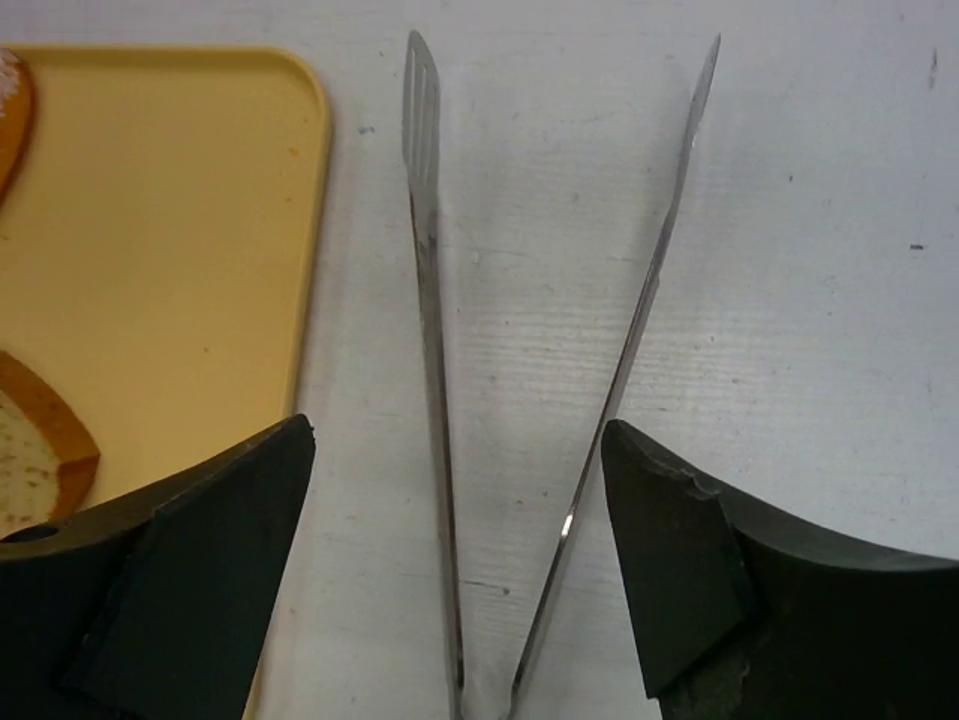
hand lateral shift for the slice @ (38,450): left 18cm
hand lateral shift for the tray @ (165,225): left 14cm
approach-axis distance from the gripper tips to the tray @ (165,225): 14cm
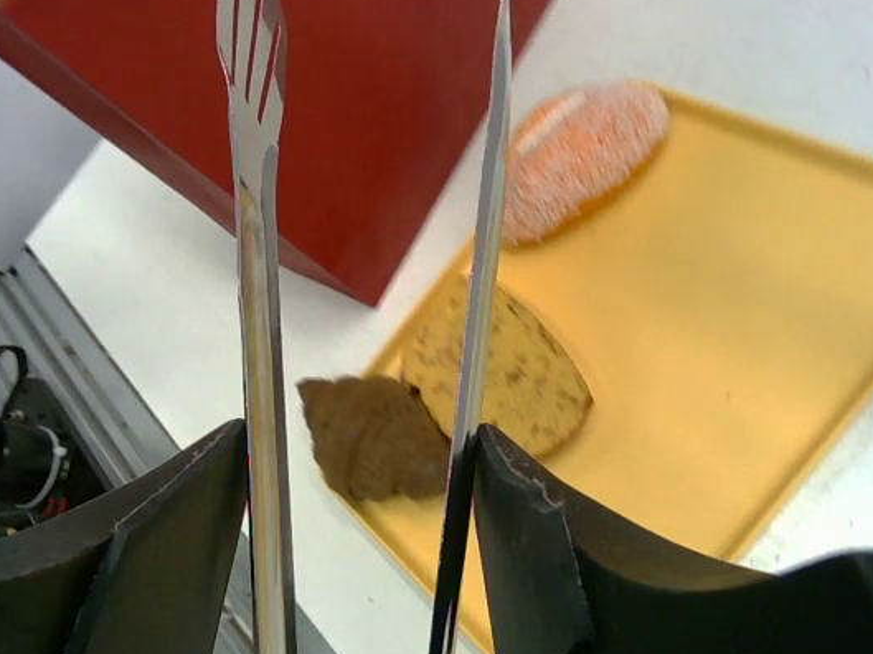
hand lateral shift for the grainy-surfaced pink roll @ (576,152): right 11cm
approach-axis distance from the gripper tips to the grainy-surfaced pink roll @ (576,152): 23cm
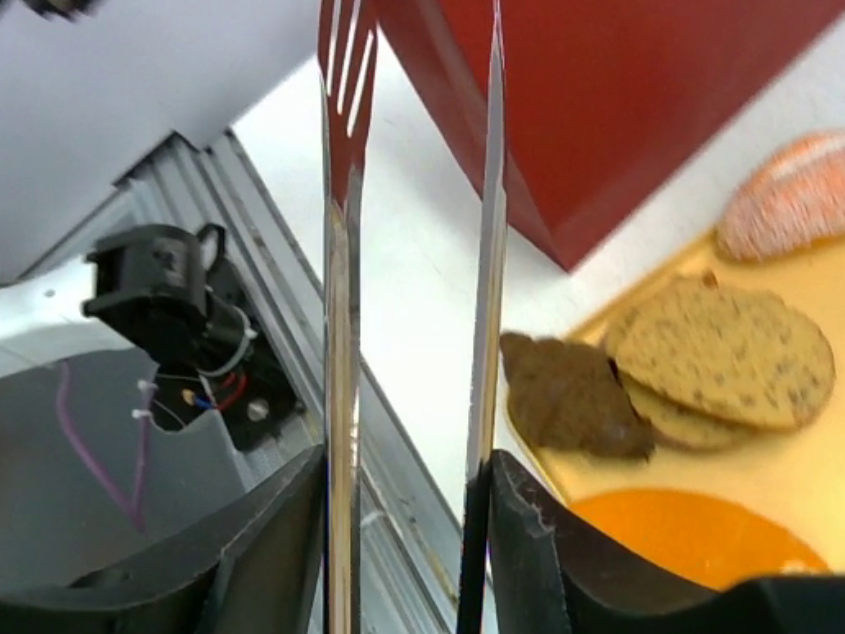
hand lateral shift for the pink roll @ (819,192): right 23cm
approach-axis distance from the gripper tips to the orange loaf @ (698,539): 7cm
